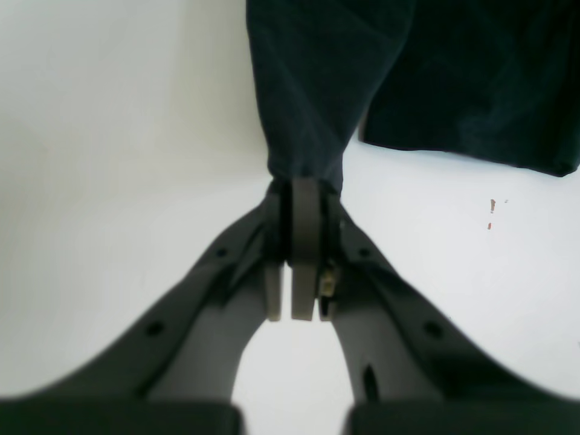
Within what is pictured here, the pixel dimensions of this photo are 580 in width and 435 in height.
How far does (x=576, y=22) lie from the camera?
0.823 ft

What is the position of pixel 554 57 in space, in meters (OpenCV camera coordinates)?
(0.208, -0.126, 0.251)

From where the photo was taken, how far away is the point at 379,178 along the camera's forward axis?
248 millimetres

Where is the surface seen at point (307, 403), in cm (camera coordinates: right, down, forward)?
(1.3, 13.2, 23.0)

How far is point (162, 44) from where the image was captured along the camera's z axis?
0.25 meters

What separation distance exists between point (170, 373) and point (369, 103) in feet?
0.78

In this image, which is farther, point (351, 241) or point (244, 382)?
point (244, 382)

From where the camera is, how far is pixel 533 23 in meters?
0.25

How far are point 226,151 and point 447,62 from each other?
0.18 m

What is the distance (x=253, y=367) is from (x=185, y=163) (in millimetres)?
157

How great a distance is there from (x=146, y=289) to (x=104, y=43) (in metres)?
0.19

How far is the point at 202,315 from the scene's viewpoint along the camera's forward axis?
0.07 metres

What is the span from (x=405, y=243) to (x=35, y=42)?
31.8 cm

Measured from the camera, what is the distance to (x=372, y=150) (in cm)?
25.1

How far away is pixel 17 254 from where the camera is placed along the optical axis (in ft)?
0.80

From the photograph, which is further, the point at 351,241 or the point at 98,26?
the point at 98,26

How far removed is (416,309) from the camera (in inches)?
2.63

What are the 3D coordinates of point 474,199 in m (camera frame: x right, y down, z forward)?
(0.141, -0.014, 0.247)

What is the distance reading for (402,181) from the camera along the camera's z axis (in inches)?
9.76

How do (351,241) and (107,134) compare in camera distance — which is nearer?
(351,241)

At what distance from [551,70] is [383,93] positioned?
135 millimetres
